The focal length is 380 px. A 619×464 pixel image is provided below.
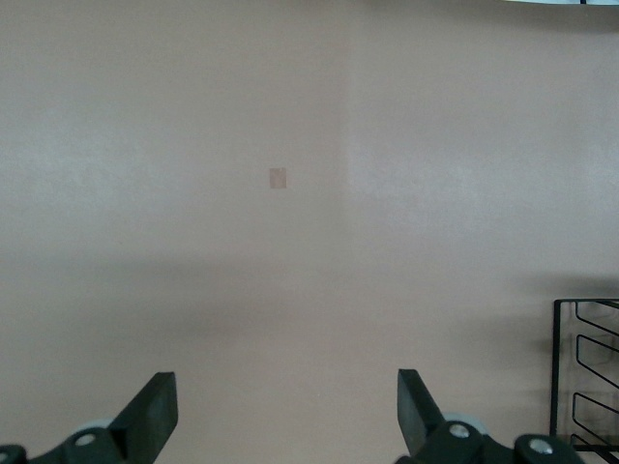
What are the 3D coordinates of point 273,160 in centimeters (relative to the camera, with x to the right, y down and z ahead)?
(-5.8, -11.0, 55.0)

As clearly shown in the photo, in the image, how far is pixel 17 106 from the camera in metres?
0.548

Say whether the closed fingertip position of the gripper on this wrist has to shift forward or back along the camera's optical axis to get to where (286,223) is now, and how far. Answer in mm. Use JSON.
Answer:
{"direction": "forward", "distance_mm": 390}

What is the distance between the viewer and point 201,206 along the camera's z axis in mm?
553

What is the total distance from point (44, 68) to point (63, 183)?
0.170 m

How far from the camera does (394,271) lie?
0.556 metres

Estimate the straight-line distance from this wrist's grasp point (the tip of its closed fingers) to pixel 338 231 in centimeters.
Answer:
39.9

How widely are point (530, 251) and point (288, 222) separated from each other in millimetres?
362

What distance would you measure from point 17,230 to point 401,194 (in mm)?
574

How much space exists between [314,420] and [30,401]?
43.2 cm

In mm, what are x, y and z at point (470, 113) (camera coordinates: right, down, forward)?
(232, -180, 547)

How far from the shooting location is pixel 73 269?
55.7 centimetres

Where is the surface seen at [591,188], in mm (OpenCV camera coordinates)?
(413, -70, 550)

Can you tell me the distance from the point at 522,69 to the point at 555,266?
11.62 inches

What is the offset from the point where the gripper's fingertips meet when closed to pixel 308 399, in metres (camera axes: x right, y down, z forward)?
(0.004, 0.185, 0.400)

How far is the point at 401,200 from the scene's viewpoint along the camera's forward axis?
1.812 feet

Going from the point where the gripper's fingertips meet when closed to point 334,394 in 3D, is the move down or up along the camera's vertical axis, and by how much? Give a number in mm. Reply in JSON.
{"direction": "down", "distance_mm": 177}

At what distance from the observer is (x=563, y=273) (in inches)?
21.86

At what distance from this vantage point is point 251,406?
56.5 centimetres

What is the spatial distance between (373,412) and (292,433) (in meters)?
0.127

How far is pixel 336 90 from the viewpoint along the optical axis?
0.546m

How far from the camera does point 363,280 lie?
21.93 inches
